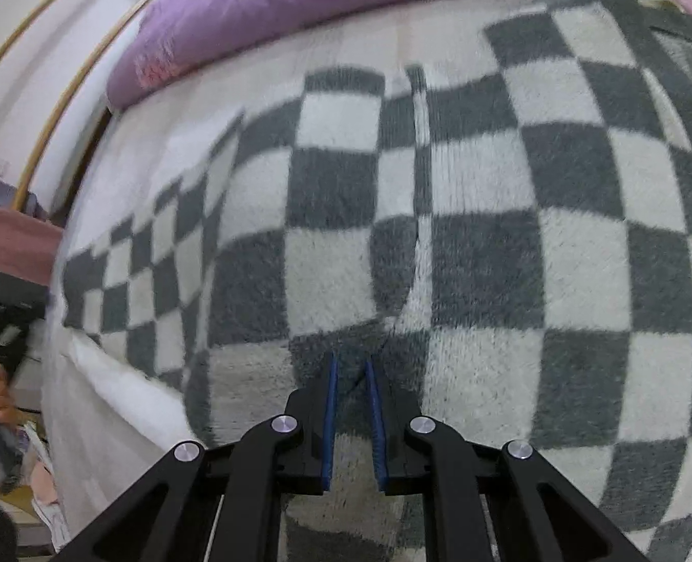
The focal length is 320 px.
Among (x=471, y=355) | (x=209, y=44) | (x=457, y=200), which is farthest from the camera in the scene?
(x=209, y=44)

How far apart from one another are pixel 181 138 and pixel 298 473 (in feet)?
1.15

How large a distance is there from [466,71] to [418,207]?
124 mm

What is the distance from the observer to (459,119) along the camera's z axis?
0.524 feet

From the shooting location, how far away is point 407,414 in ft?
0.29

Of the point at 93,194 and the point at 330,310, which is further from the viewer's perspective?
the point at 93,194

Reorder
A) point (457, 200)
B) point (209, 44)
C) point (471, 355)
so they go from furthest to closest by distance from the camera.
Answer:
point (209, 44)
point (457, 200)
point (471, 355)

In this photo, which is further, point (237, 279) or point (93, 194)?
point (93, 194)

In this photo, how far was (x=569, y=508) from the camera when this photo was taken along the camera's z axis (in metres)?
0.04

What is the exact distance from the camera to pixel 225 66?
0.31 m

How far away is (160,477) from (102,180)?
474 millimetres

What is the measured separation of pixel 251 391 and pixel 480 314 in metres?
0.10

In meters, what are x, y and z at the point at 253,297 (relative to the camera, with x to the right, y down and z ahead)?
(-0.043, 0.008, 0.142)

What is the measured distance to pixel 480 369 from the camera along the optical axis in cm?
11.8

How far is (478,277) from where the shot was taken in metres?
0.13

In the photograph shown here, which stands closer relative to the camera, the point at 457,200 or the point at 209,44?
the point at 457,200

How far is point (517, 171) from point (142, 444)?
359 millimetres

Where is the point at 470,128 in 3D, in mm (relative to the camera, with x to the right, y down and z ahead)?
(70, -86, 154)

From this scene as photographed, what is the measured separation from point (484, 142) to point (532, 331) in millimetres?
101

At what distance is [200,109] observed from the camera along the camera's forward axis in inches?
11.65

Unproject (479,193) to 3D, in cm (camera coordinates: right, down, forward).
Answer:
(6.4, -4.2, 13.9)

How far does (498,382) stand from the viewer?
0.376 feet

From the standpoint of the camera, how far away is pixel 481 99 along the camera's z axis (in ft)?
0.53
